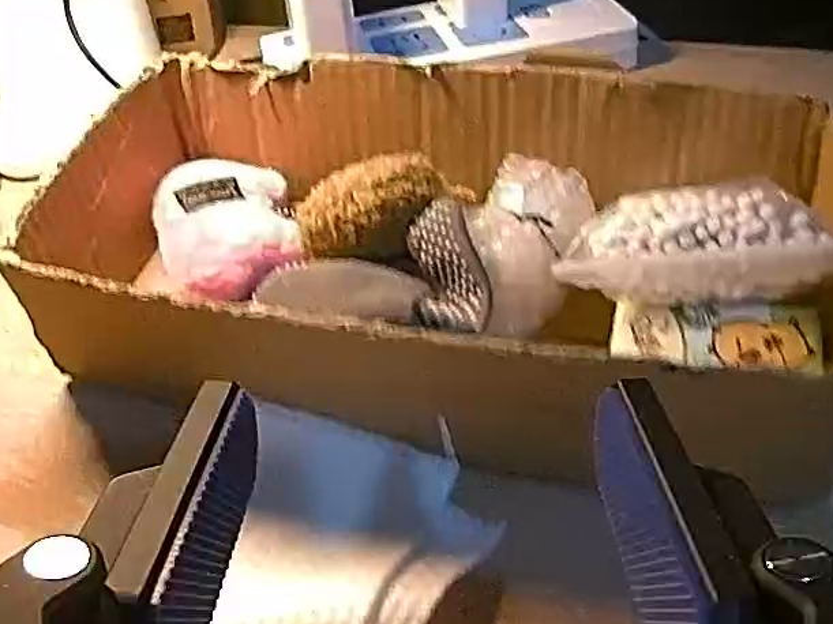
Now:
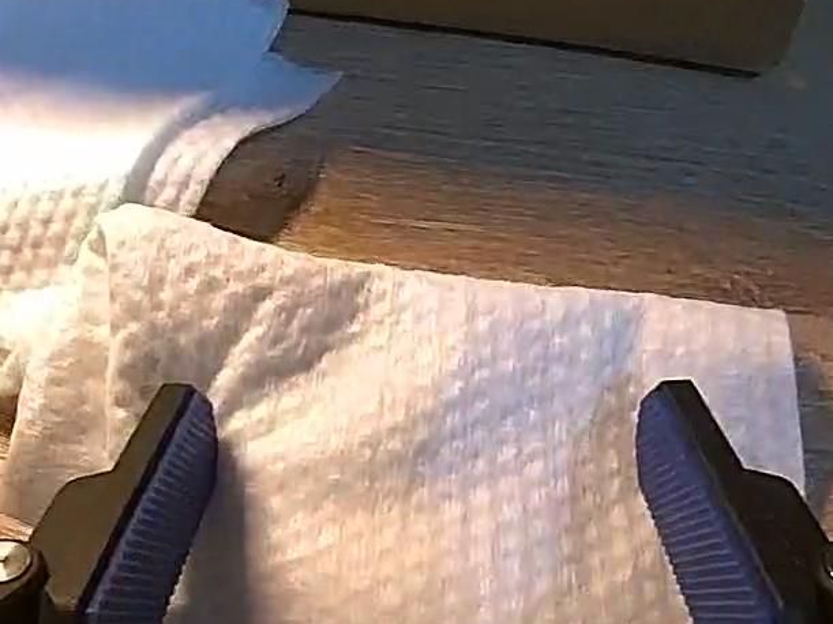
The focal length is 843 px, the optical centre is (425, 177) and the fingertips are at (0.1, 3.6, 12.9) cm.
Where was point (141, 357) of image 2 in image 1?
out of view
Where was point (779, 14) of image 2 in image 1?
[825, 475]
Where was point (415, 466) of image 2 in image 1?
out of view
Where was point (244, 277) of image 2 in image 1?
out of view
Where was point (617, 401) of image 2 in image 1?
out of view
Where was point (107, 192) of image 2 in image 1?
out of view
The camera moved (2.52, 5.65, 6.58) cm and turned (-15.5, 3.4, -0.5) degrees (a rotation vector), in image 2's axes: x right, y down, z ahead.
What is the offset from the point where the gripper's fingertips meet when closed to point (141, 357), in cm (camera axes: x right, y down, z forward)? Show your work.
Same point in image 1: out of view, so can't triangulate
Depth by eye ≈ 12.6 cm
Right of the camera ≈ -4.5 cm
Down from the camera ≈ 2.9 cm
Offset = (right, down, depth) - fingertips = (-4.5, 2.9, 12.6) - (0.1, 3.6, 12.9) = (-4.6, -0.7, -0.3) cm
Between the fingers? maybe
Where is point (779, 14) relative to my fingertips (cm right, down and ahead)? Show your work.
Same point in image 1: (825, 475)
Lens distortion: too large to triangulate
Depth by eye ≈ 15.5 cm
Right of the camera ≈ 7.0 cm
Down from the camera ≈ -3.3 cm
Offset = (right, down, depth) - fingertips = (7.0, -3.3, 15.5) - (0.1, 3.6, 12.9) = (6.9, -6.9, 2.6) cm
Between the fingers? no
